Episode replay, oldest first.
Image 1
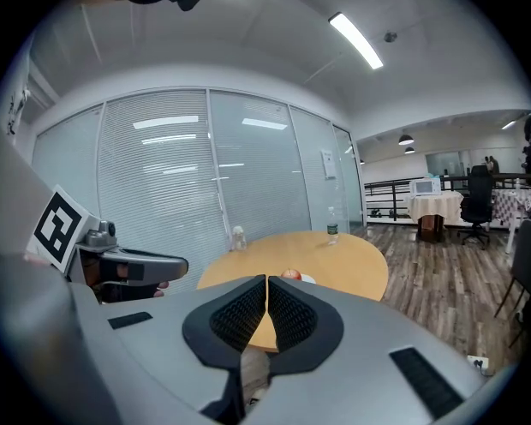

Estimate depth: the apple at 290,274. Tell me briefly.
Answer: The apple at 290,274 sits about 42.7 cm away.
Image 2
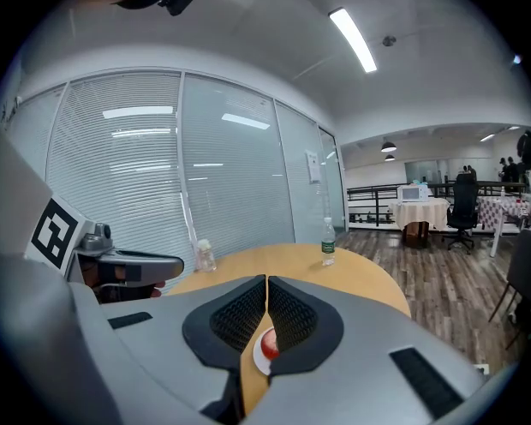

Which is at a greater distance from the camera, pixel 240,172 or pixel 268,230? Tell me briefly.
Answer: Looks like pixel 268,230.
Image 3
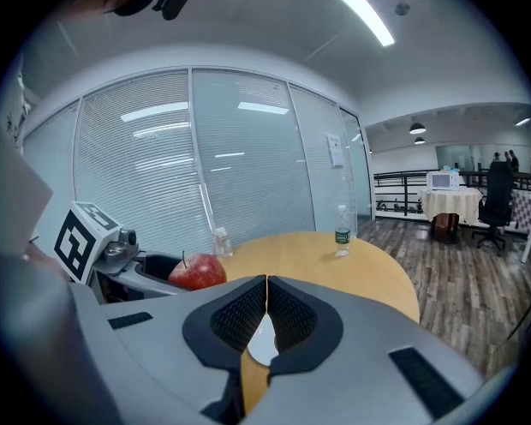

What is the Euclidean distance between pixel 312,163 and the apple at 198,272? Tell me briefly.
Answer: roughly 151.1 cm
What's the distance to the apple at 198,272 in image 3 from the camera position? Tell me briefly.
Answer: Around 12.9 cm.
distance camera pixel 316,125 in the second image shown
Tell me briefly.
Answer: Around 197.0 cm.
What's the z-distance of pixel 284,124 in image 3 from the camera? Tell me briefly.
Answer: About 115.7 cm.
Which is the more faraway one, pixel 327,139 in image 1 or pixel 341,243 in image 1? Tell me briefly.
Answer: Farther: pixel 327,139 in image 1
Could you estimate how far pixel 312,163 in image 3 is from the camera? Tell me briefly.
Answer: 136.5 cm, roughly.
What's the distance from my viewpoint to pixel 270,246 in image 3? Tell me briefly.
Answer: I'd estimate 80.0 cm.
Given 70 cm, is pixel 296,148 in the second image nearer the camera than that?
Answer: no
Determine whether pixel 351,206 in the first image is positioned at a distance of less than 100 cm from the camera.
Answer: no
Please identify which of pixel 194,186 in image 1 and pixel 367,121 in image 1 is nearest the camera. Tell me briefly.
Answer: The nearer one is pixel 194,186 in image 1.
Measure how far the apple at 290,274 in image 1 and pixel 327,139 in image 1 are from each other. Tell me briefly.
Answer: It's about 229.0 cm.
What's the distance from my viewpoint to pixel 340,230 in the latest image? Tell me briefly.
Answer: It's roughly 49.8 cm from the lens.
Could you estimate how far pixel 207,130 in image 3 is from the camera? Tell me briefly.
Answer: I'd estimate 85.4 cm.
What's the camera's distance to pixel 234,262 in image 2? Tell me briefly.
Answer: Around 76.3 cm.
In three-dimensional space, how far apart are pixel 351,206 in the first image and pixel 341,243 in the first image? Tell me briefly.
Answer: Roughly 215.7 cm.
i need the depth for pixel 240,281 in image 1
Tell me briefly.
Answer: Approximately 9.7 cm.
